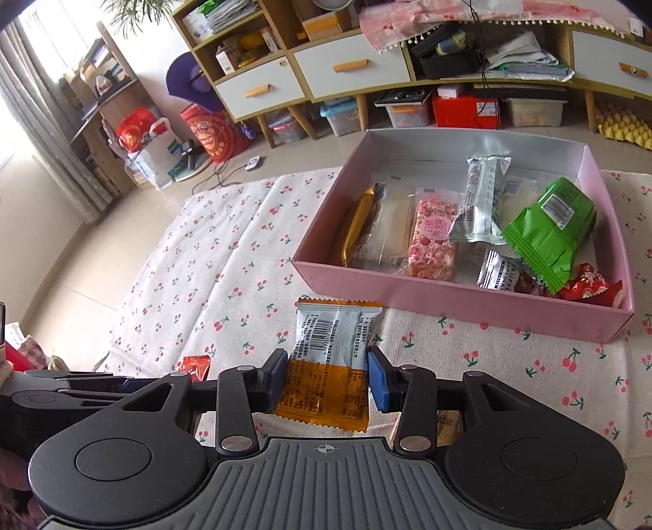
Operator: i need the depth for the spot at (217, 265)
Round it. Answer in a sentence.
Robot: The distance between the camera and the spot at (217, 265) comes out to 0.34 m.
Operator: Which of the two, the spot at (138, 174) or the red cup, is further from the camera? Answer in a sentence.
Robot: I can't answer that: there isn't a red cup in the photo.
Operator: Distance of the green packet from the lens? Round it. Answer in a sentence.
Robot: In camera coordinates, the green packet has a depth of 0.15 m.
Operator: Give the depth of the pink box near (469, 302) relative to the camera. Round it. Answer in a sentence.
Robot: The range from the camera to the pink box near (469, 302) is 0.18 m.
